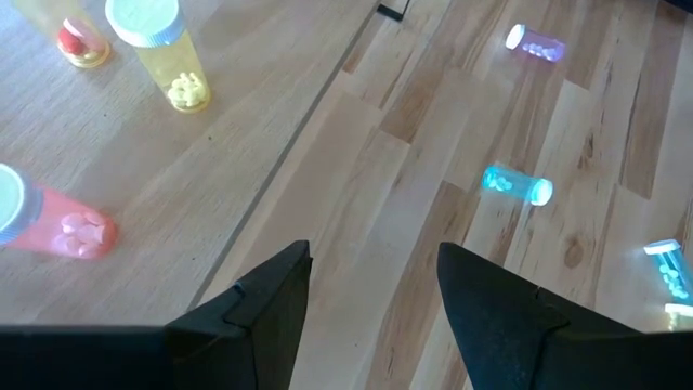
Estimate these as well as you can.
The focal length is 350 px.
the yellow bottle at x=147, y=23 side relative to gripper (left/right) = left
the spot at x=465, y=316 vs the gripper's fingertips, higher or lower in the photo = lower
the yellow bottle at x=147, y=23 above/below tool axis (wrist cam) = up 73 millimeters
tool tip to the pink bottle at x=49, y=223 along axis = 16 millimeters
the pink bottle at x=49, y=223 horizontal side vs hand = left
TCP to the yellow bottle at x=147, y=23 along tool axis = 52 millimeters
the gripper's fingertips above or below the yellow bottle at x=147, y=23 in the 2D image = below
